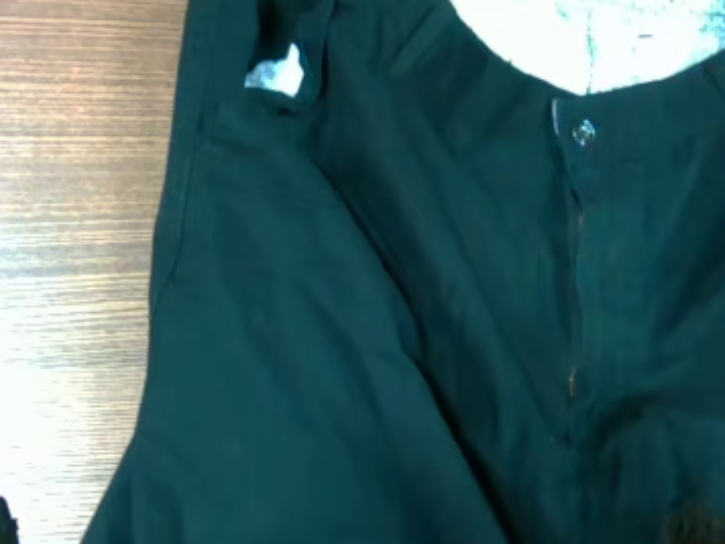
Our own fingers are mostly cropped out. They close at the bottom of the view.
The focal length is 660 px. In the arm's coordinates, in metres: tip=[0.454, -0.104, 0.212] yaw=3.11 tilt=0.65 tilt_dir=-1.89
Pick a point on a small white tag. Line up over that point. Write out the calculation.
Small white tag: pixel (275, 72)
Going straight down, the gripper lands at: (240, 443)
Offset right in the picture ≈ 0.009 m
Offset up in the picture ≈ 0.175 m
Picture right, in the arm's axes = (cos(yaw), sin(yaw)) = (cos(3.11), sin(3.11)) = (-1.000, 0.032)
Picture up, in the arm's axes = (-sin(yaw), cos(yaw)) = (-0.032, -1.000)
Move = offset right × picture right + offset up × picture up = 0.009 × (-1.000, 0.032) + 0.175 × (-0.032, -1.000) = (-0.015, -0.175) m
Goal = tip + move = (0.454, -0.104) + (-0.015, -0.175) = (0.439, -0.279) m
Distance to move = √((-0.015)² + (-0.175)²) = 0.176 m
Already lined up (within 0.02 m)? 0.176 ≥ 0.02, so no
